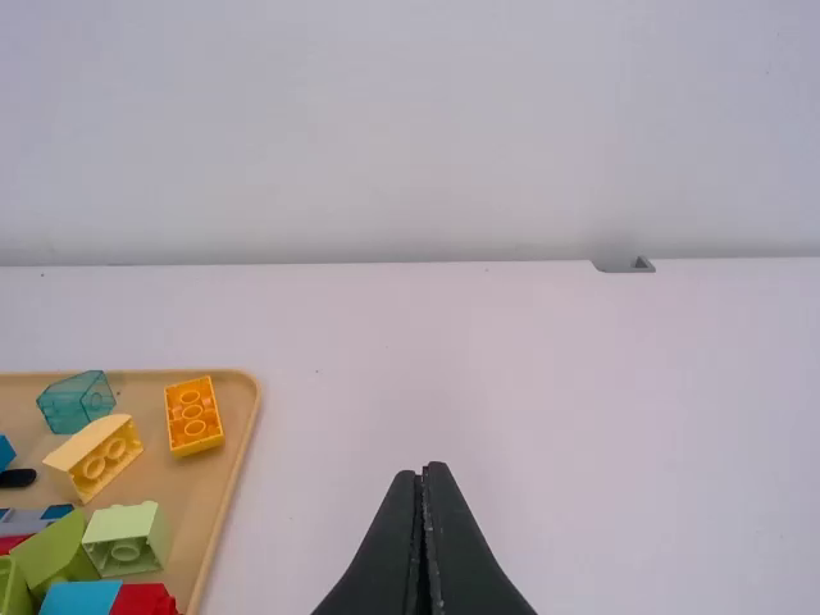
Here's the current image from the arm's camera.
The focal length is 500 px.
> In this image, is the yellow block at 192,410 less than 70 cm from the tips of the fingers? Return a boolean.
True
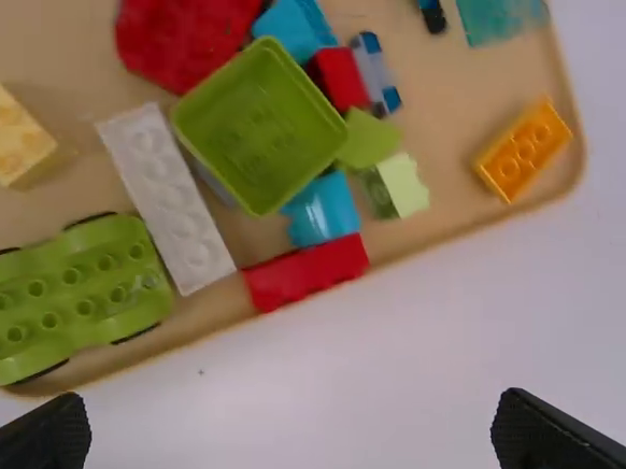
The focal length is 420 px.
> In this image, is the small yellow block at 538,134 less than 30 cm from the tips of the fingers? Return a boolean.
True
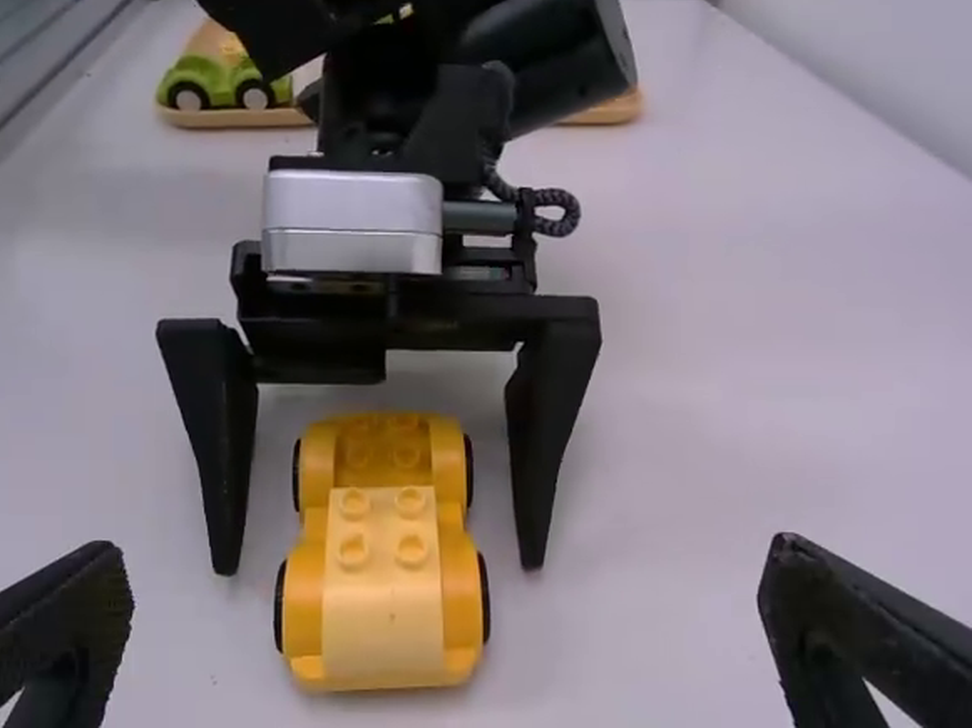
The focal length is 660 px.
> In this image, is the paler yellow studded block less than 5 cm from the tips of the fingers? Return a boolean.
False
